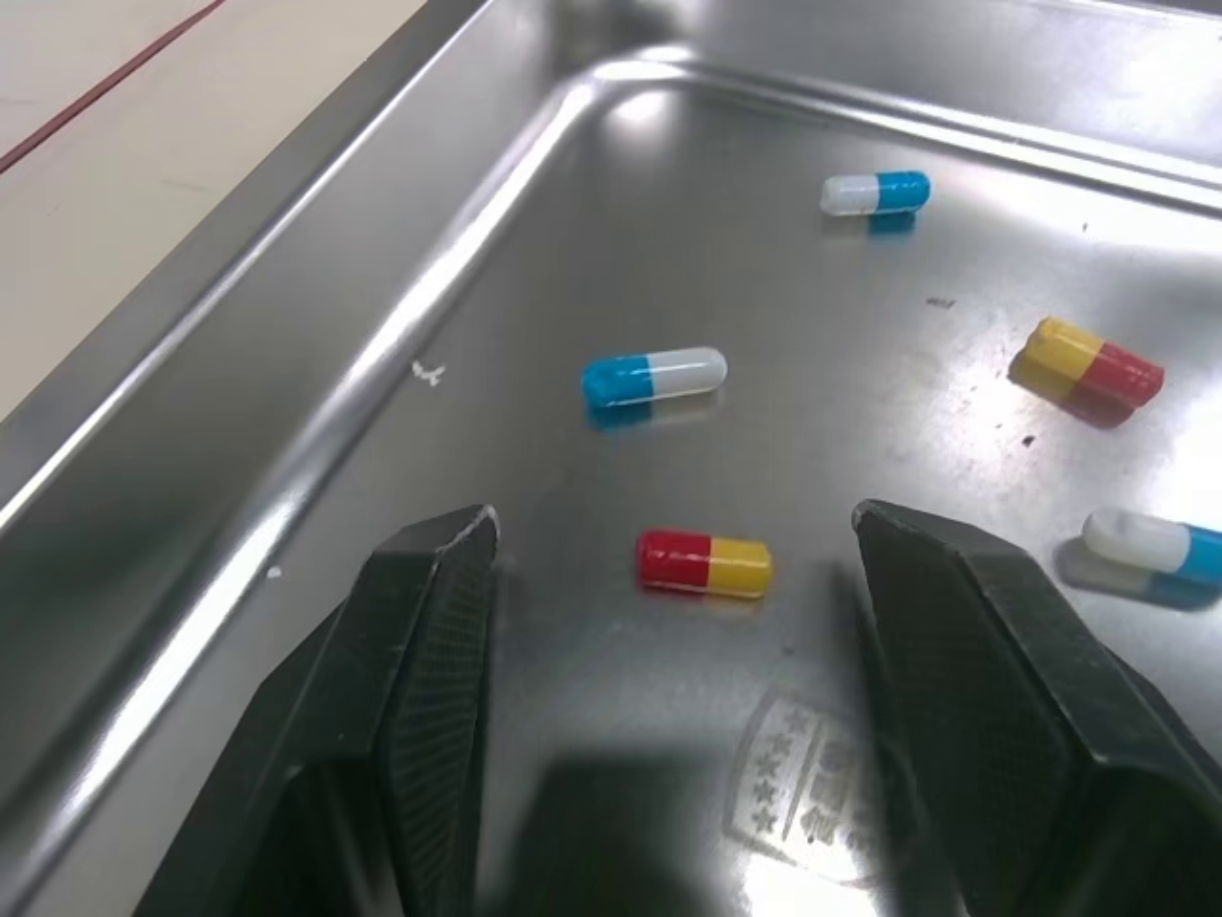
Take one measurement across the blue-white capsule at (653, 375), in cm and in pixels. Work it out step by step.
True size ≈ 2.3 cm
Edges: (583, 386), (727, 365)
Size in pixels = √((727 − 583)² + (386 − 365)²) = 146 px
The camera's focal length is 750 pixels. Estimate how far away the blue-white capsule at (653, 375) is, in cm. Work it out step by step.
Distance = focal length × true size / size in pixels = 750 × 2.3 / 146 = 11.8 cm
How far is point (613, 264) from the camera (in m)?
0.14
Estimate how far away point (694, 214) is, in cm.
14.1
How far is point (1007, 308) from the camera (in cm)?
12.7
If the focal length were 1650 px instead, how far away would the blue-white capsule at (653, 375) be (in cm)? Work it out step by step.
Distance = focal length × true size / size in pixels = 1650 × 2.3 / 146 = 26.0 cm
